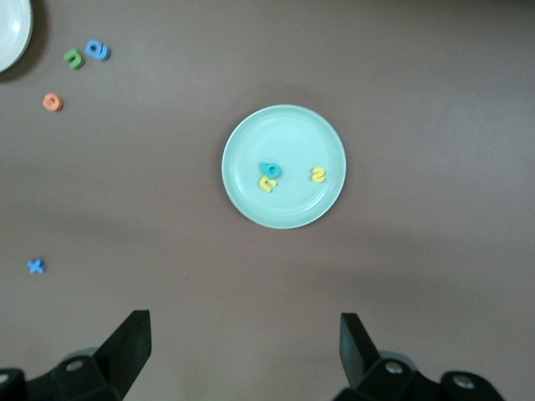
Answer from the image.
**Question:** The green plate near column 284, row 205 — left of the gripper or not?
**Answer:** No

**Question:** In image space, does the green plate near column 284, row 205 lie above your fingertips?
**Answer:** Yes.

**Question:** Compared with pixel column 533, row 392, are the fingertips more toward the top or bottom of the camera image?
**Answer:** The fingertips are closer to the top edge than pixel column 533, row 392.

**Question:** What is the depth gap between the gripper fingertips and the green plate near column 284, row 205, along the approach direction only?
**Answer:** The green plate near column 284, row 205 is 39.0 cm ahead.

